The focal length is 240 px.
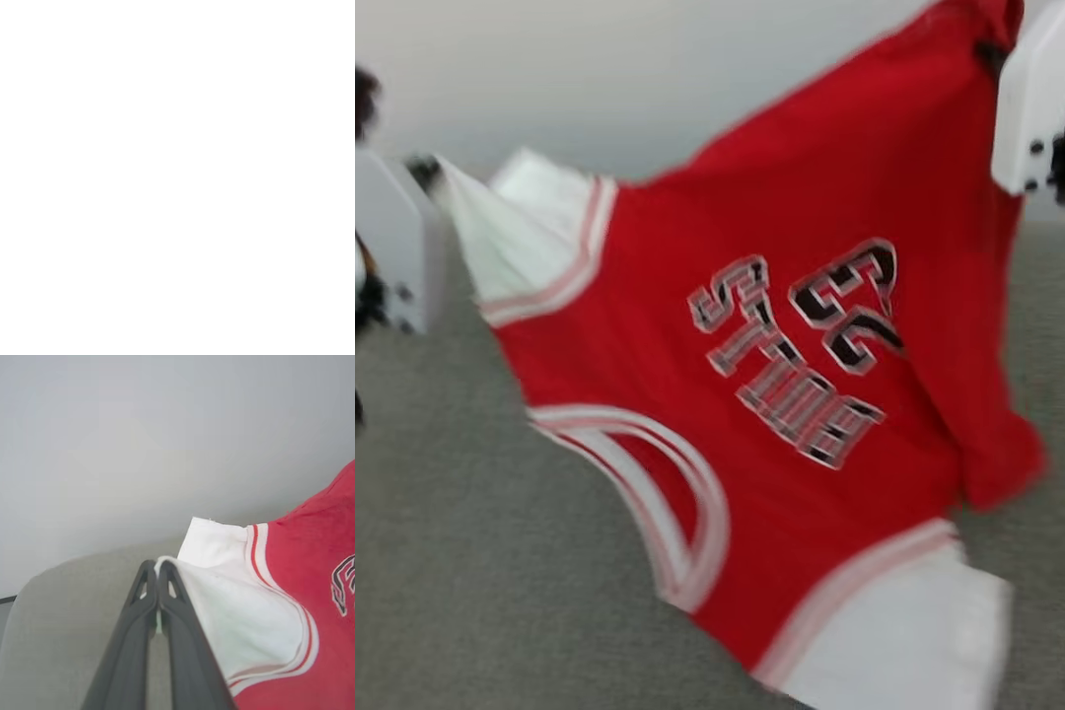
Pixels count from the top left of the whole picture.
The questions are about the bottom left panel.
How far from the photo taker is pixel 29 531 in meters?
0.54

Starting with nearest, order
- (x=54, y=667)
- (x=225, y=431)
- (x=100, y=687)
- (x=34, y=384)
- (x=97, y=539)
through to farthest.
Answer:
(x=100, y=687) → (x=54, y=667) → (x=34, y=384) → (x=225, y=431) → (x=97, y=539)

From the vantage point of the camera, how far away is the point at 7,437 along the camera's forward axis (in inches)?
15.02

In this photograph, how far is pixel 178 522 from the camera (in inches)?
24.15

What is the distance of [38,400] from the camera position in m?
0.35

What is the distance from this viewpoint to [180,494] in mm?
546

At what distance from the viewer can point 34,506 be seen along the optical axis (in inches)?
19.30

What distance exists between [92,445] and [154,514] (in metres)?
0.21

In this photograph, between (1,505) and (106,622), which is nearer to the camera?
(106,622)

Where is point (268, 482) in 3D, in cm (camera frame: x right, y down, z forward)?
(20.9, -11.6, 57.1)

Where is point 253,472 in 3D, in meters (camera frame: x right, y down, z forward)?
(0.165, -0.131, 0.540)

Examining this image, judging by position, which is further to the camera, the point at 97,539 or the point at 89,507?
the point at 97,539

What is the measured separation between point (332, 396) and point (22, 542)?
71.4 centimetres

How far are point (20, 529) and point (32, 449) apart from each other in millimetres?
214

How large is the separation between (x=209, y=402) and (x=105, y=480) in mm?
238

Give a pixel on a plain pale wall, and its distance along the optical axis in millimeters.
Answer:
[44,454], 415 millimeters

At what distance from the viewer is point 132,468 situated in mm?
475

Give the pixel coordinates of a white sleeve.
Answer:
(240, 601)

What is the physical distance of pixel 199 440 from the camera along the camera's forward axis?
1.511 feet
